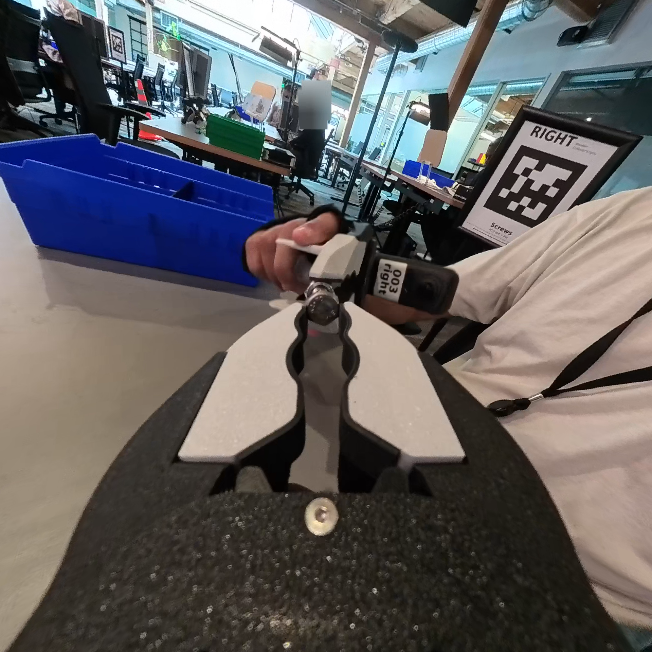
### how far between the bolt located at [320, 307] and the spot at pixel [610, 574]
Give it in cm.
Estimated: 38.2 cm.

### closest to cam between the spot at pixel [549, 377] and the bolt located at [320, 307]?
The bolt located at [320, 307] is nearer.

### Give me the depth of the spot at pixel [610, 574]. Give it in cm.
That's 25.5 cm.

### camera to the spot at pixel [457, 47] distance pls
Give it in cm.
Roughly 455.7 cm.

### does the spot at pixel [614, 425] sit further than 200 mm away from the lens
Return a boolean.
true

